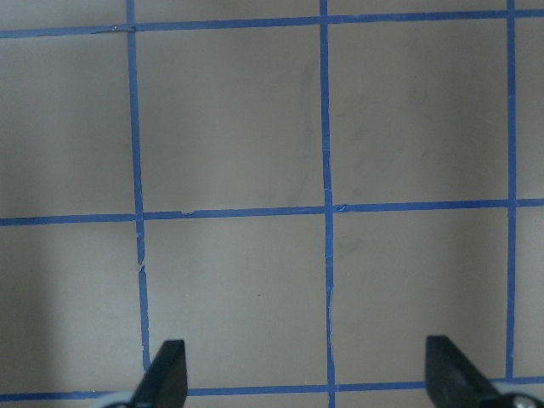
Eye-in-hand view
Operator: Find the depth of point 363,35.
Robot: 19.4 inches
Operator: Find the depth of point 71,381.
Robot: 20.5 inches
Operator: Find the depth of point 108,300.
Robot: 20.2 inches
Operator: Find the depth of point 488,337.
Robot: 20.3 inches
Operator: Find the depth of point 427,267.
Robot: 20.1 inches
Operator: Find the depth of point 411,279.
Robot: 20.1 inches
